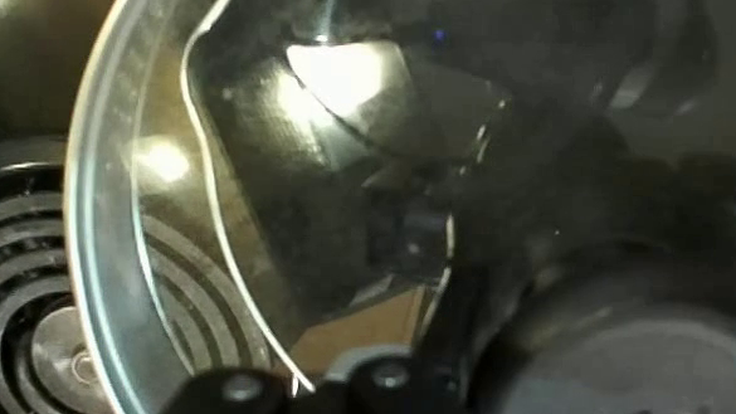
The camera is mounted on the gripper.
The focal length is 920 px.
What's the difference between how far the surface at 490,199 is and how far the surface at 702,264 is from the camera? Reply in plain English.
Behind the surface at 702,264, at a greater camera distance, sits the surface at 490,199, by 1.2 inches.
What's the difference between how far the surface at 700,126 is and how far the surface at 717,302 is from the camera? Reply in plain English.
Behind the surface at 717,302, at a greater camera distance, sits the surface at 700,126, by 1.3 inches.
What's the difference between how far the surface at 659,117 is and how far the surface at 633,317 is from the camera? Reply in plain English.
Behind the surface at 633,317, at a greater camera distance, sits the surface at 659,117, by 1.3 inches.
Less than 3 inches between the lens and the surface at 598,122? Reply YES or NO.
NO
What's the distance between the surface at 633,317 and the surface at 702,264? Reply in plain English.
The real-world distance between the surface at 633,317 and the surface at 702,264 is approximately 0.7 inches.
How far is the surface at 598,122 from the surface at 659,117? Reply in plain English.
Measured point to point, the surface at 598,122 and the surface at 659,117 are 0.4 inches apart.
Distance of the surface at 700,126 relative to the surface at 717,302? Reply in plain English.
The surface at 717,302 and the surface at 700,126 sit about 1.7 inches from each other.
